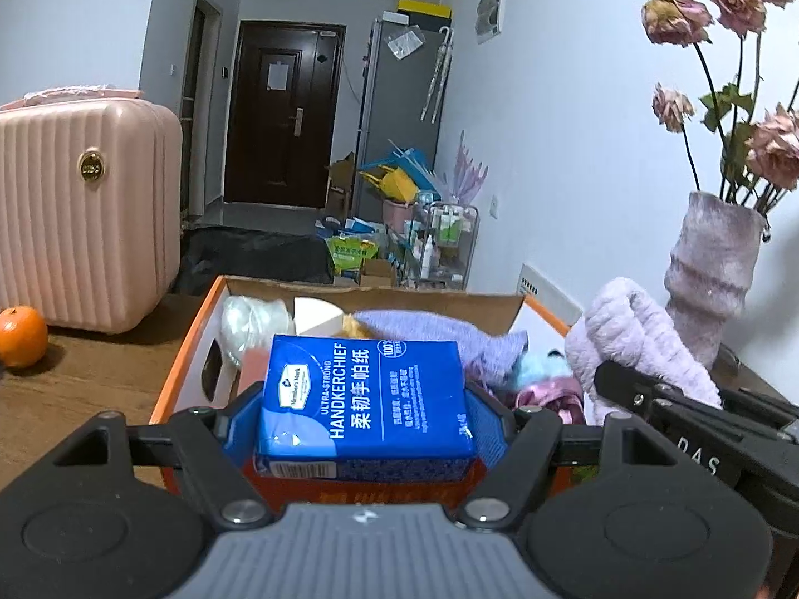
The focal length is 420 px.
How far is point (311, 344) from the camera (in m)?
0.152
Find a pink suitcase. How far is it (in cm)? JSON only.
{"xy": [58, 201], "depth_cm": 30.2}
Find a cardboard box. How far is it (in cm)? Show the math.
Location: (376, 274)
Edge pixels: (361, 273), (395, 273)
Apparent size = 395 − 361 = 34 px
Real size ≈ 18.4 cm
Distance = focal length × real size ÷ apparent size = 420 × 18.4 ÷ 34 = 227.3 cm
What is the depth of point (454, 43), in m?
2.441
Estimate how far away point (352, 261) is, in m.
2.534
